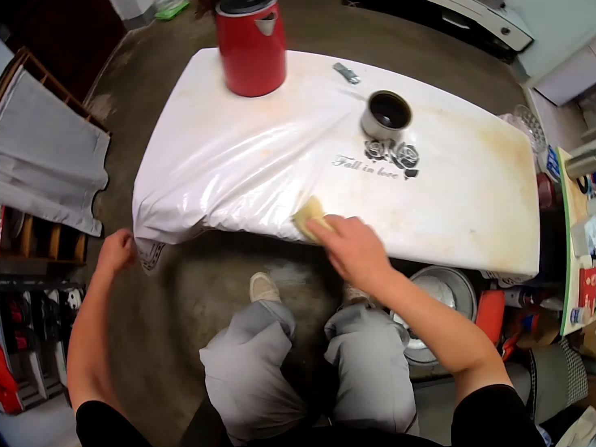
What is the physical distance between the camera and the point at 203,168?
18.63 inches

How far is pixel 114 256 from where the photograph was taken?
0.399 meters

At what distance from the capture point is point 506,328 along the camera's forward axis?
80.9cm

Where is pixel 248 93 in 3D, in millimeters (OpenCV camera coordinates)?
(-110, -275, 474)

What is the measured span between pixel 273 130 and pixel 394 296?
0.384 metres

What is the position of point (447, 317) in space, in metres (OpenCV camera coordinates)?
(0.227, 0.145, 0.315)

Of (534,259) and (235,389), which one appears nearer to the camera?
(235,389)

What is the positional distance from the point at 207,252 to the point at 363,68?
2.691 feet

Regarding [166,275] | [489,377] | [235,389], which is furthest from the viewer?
[166,275]

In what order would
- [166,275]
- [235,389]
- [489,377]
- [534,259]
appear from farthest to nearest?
[166,275] → [534,259] → [235,389] → [489,377]

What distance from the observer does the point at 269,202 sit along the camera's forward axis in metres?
0.470

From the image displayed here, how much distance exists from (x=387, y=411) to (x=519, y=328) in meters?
0.914

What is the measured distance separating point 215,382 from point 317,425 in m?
0.249

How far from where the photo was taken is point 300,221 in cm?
44.0

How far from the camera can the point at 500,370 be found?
225mm

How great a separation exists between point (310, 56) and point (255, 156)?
297mm

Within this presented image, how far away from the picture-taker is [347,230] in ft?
1.336

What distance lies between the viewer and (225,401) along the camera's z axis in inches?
13.58

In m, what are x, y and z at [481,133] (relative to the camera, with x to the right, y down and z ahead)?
(0.482, -0.248, 0.504)

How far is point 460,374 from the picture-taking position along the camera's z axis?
11.04 inches

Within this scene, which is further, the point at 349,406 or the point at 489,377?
the point at 349,406

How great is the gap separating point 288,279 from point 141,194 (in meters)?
0.585
